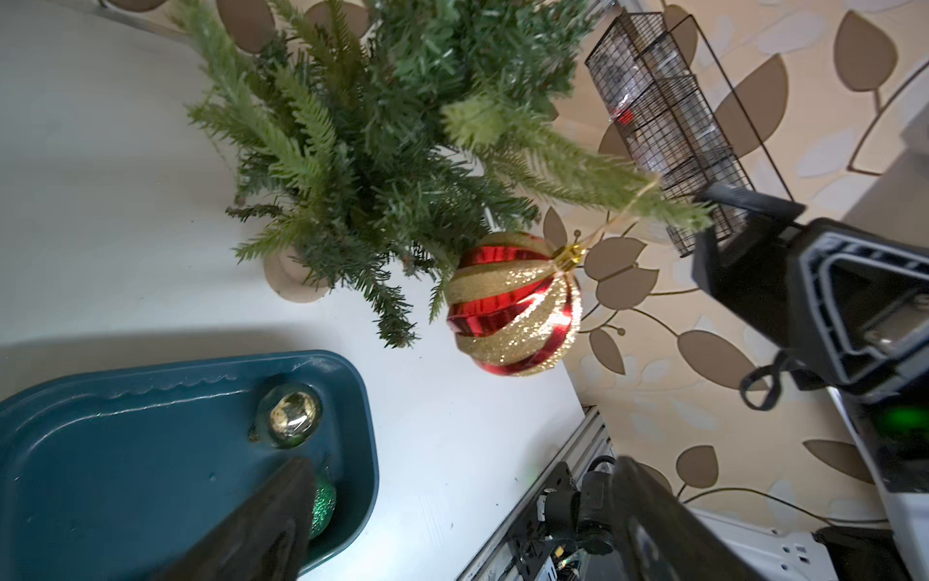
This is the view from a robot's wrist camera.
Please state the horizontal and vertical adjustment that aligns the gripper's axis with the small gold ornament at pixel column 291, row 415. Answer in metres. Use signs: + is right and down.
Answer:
[-0.159, 0.145]
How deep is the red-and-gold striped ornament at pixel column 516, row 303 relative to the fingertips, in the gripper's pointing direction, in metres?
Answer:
0.093
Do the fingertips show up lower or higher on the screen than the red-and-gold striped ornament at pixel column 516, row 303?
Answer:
lower
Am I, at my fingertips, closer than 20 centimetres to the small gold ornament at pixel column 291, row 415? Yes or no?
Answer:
no
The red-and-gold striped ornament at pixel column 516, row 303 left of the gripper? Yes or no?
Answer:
no
